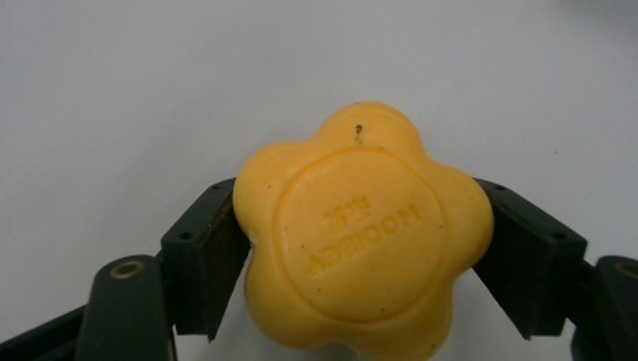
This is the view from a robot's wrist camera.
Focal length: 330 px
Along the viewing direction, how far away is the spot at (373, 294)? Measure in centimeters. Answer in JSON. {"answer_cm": 6.7}
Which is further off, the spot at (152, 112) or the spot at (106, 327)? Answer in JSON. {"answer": "spot at (152, 112)"}
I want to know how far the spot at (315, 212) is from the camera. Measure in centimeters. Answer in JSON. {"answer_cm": 6.9}
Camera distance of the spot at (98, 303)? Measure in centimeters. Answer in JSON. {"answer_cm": 5.7}
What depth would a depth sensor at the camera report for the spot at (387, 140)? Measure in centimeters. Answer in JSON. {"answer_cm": 7.2}
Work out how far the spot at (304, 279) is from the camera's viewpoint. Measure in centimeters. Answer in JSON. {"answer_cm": 6.7}
